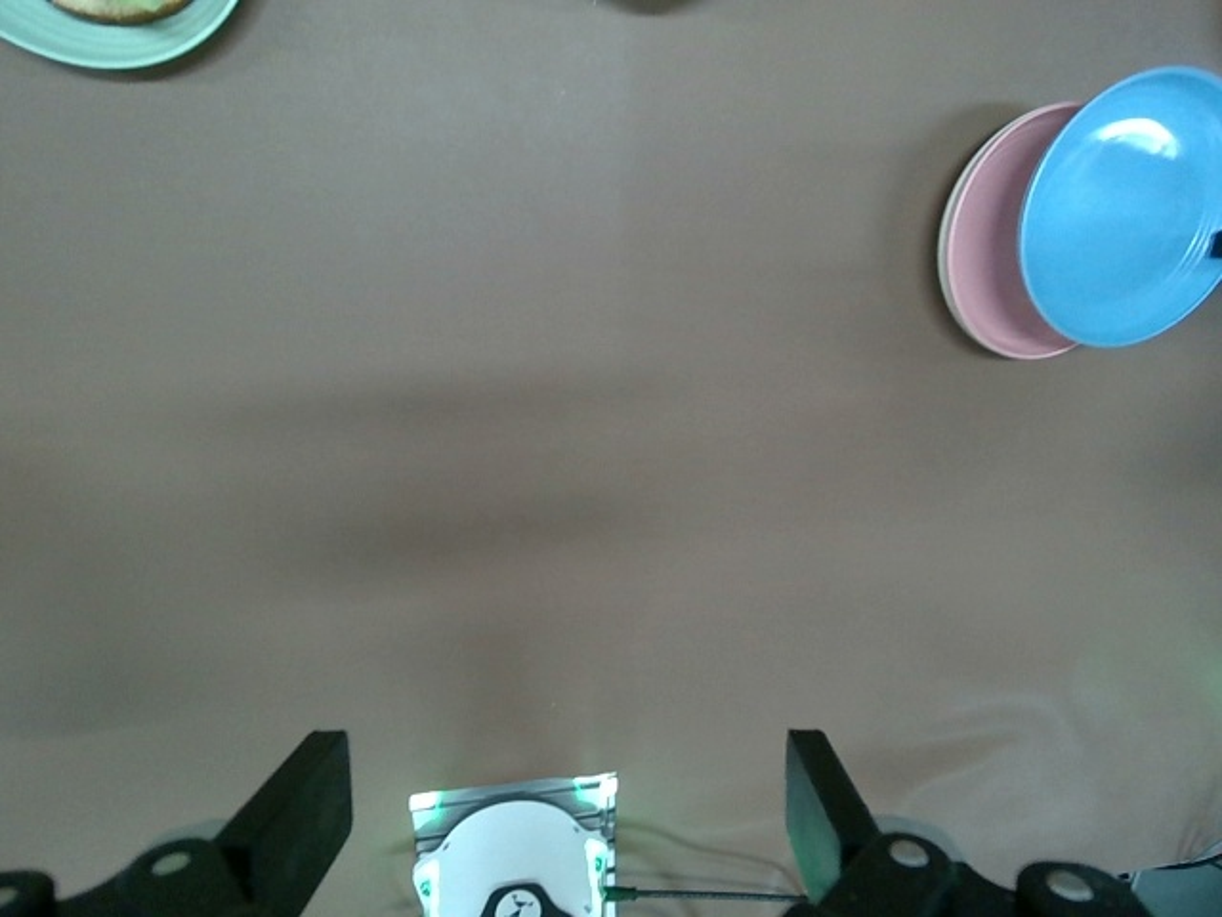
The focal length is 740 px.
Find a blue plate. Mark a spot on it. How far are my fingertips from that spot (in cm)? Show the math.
Where the fingertips would meet: pixel (570, 746), depth ~ 16.4 cm
Blue plate: pixel (1121, 209), depth ~ 59.7 cm
Forward = object depth - fingertip depth = 59.7 - 16.4 = 43.3 cm
Right of the fingertips ~ 42.1 cm
Down from the fingertips ~ -27.2 cm
Distance = sqrt(forward**2 + right**2 + down**2) = sqrt(43.3**2 + 42.1**2 + (-27.2)**2) = 66.2 cm
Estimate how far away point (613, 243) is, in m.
0.55
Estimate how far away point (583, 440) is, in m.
0.60
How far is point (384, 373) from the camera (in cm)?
55.3
